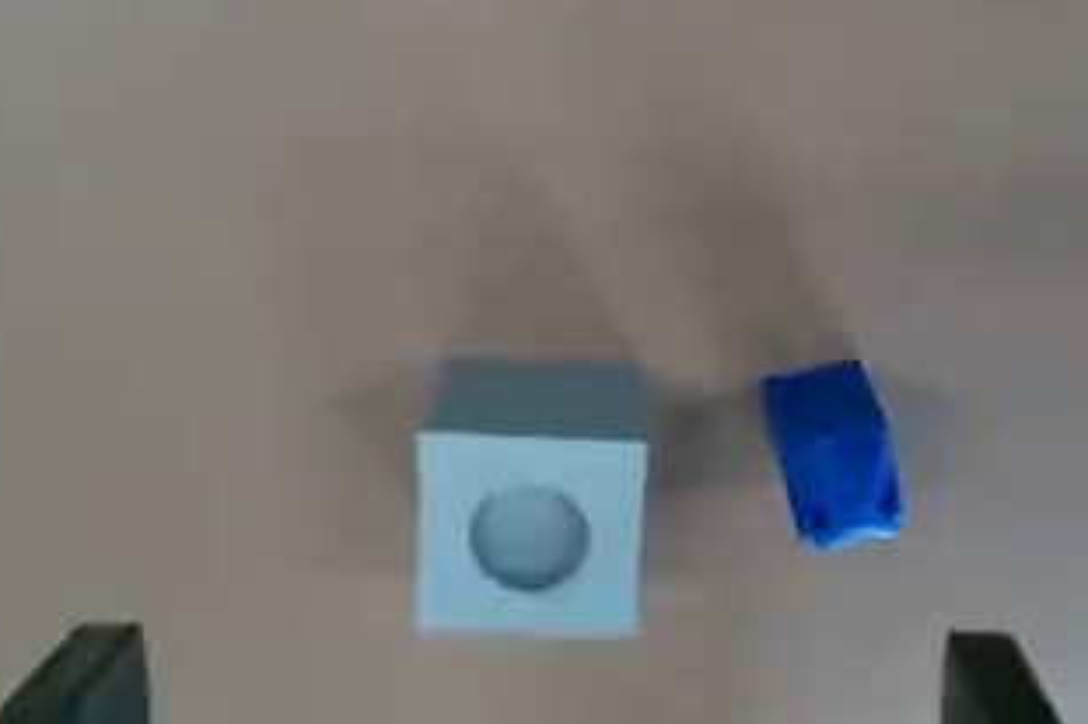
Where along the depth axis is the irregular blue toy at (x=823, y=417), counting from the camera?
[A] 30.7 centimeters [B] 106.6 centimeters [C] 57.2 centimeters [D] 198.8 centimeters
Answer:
C
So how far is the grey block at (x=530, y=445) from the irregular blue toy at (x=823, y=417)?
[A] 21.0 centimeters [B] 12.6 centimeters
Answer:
B
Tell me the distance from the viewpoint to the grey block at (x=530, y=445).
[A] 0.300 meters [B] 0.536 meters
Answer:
B
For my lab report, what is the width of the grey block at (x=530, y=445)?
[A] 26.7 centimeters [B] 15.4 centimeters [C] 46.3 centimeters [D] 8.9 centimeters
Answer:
D
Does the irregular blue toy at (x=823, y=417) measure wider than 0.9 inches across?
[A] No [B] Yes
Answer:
B
